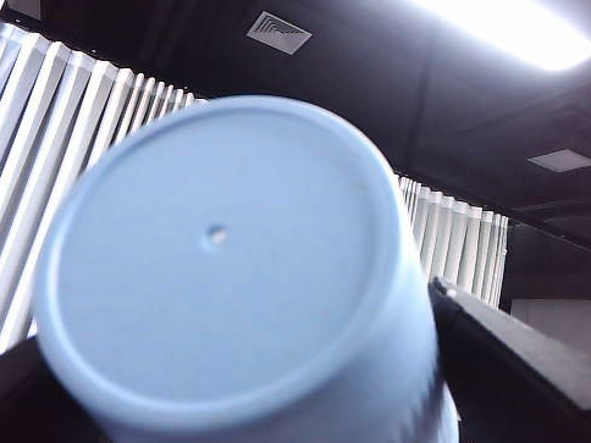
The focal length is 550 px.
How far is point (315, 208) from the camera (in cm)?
9.0
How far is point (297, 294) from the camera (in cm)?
8.2
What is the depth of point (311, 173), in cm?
9.4
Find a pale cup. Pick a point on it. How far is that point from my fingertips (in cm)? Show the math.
Where the fingertips would meet: at (279, 298), depth ≈ 13.3 cm
Pale cup: at (222, 272), depth ≈ 8.5 cm
Forward = object depth - fingertip depth = 8.5 - 13.3 = -4.8 cm
Right of the fingertips ≈ -0.9 cm
Down from the fingertips ≈ -1.4 cm
Distance = sqrt(forward^2 + right^2 + down^2) = sqrt((-4.8)^2 + (-0.9)^2 + (-1.4)^2) = 5.1 cm
